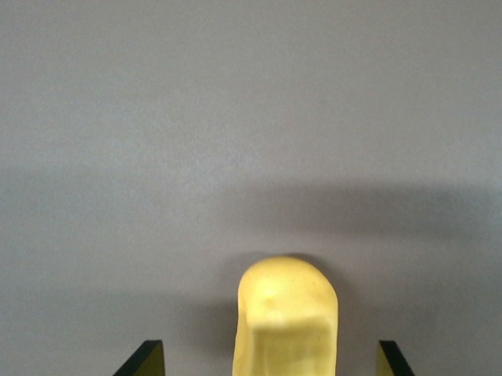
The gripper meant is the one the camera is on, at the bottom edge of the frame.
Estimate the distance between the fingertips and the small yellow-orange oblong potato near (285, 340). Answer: About 0.5 inches.
